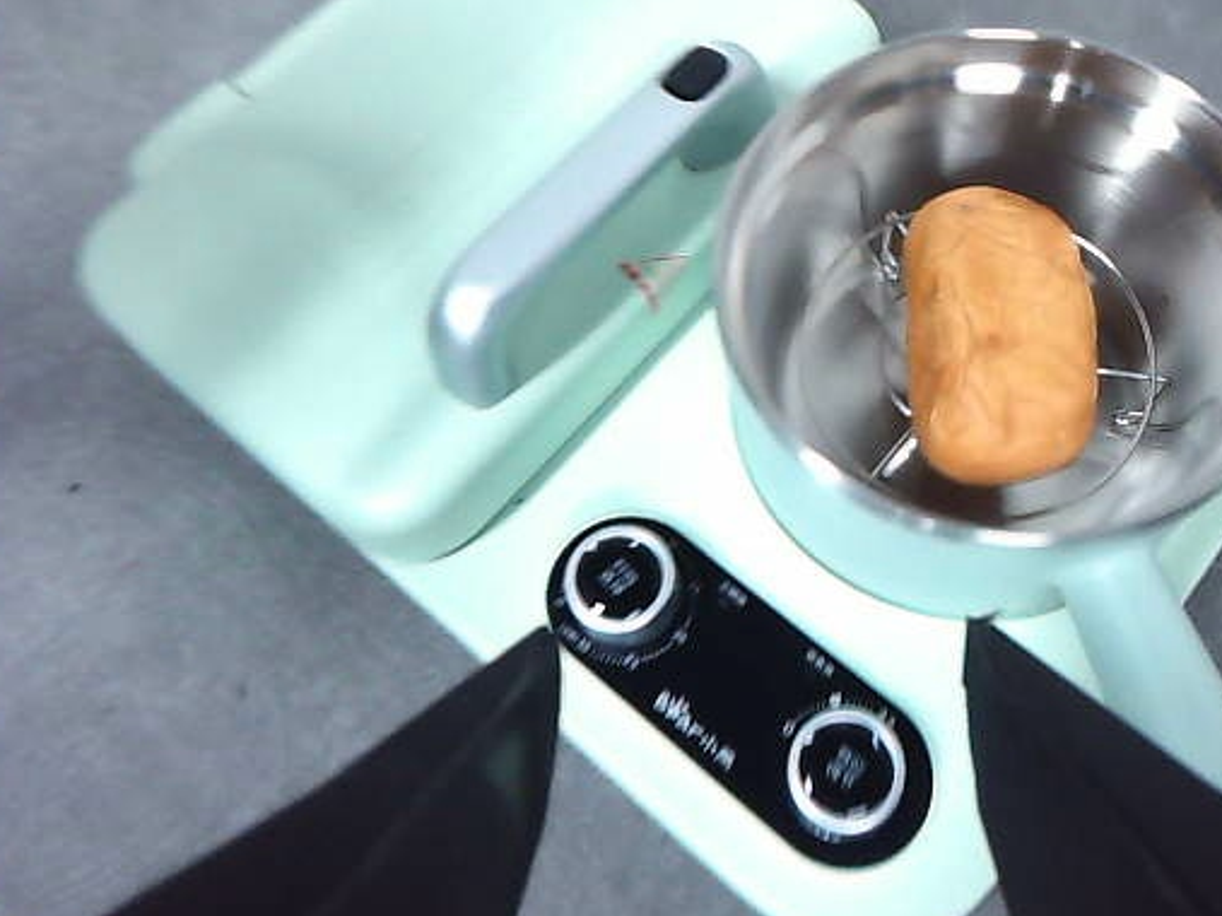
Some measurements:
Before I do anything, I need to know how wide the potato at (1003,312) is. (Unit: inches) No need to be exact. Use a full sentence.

The width across the potato at (1003,312) works out to 2in.

